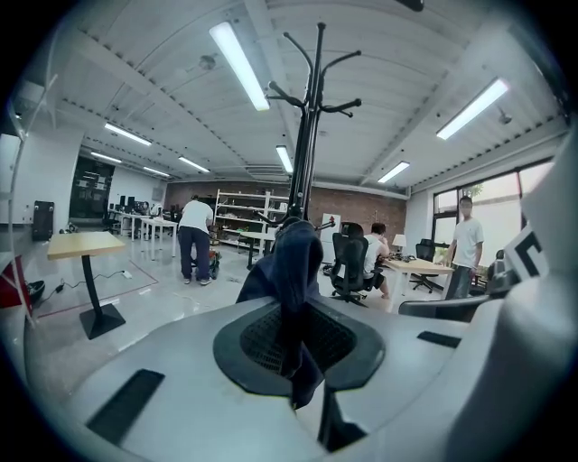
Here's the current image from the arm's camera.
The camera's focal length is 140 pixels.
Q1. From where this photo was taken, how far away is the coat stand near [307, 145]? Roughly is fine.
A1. The coat stand near [307, 145] sits about 30 cm away.

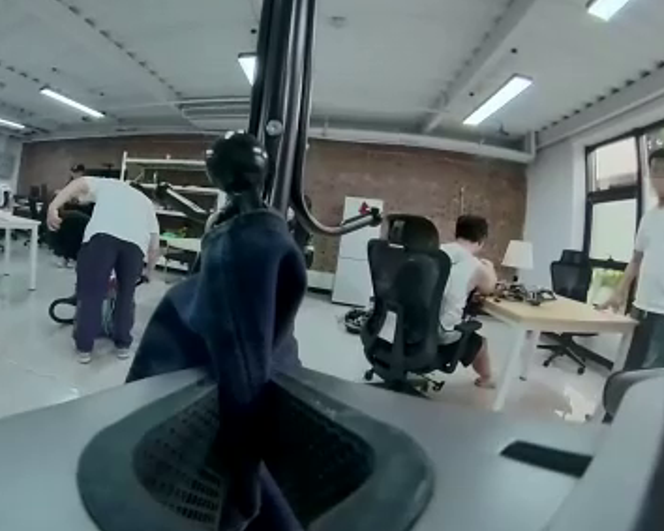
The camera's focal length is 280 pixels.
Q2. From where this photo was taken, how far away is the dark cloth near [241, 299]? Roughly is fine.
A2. The dark cloth near [241, 299] sits about 9 cm away.

